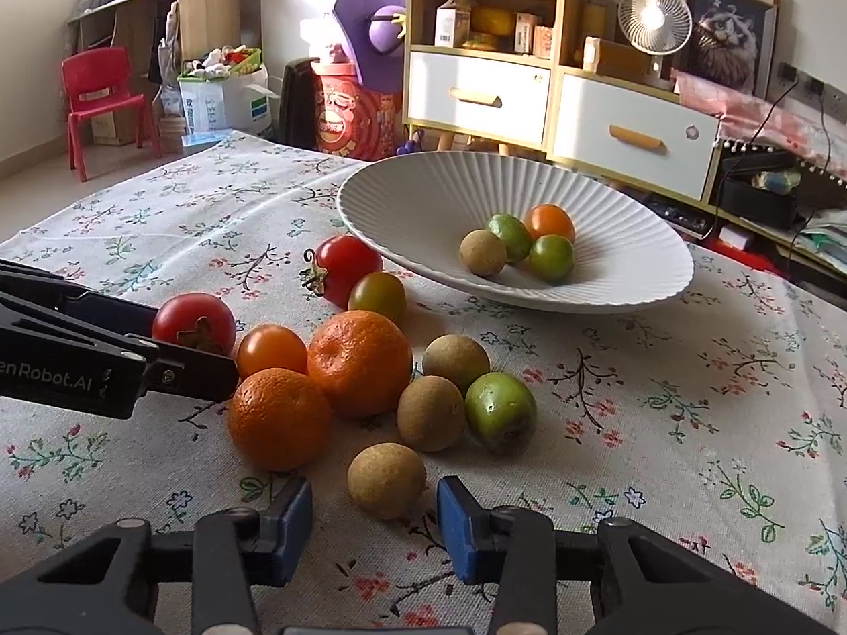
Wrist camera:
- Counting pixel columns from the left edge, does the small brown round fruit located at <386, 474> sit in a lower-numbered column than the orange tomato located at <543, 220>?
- yes
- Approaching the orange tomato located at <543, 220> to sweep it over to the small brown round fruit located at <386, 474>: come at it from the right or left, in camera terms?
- right
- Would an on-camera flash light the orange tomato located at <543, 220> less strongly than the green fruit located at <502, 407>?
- yes
